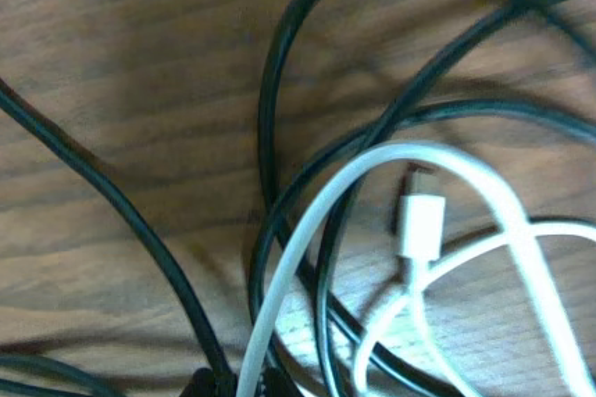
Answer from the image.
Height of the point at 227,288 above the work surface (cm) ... 0.0
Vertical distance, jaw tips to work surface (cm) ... 4.1
